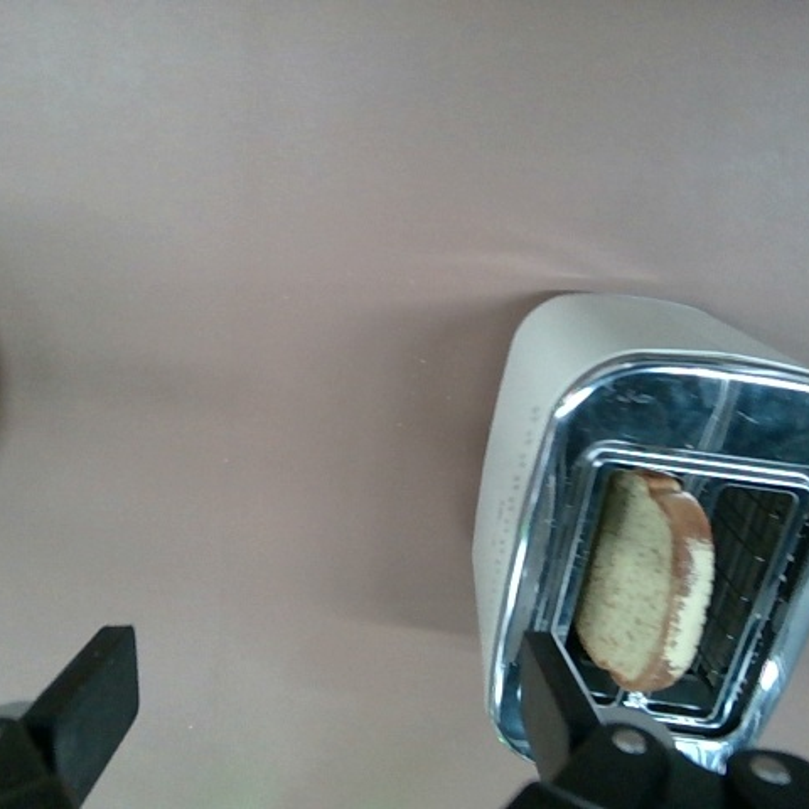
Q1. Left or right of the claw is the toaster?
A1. right

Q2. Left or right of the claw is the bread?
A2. right

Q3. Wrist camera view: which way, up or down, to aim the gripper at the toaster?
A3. up

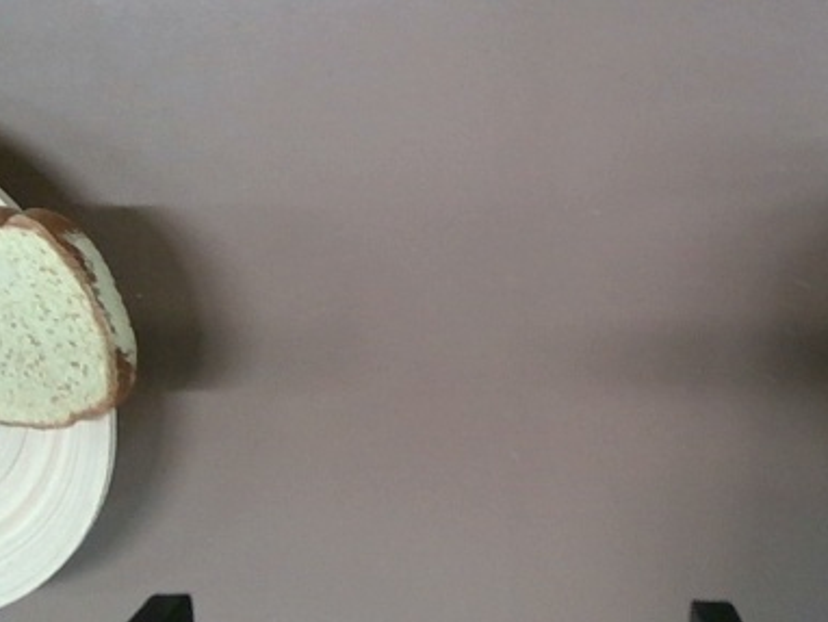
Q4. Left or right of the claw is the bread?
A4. left

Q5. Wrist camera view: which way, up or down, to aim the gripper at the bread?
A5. up

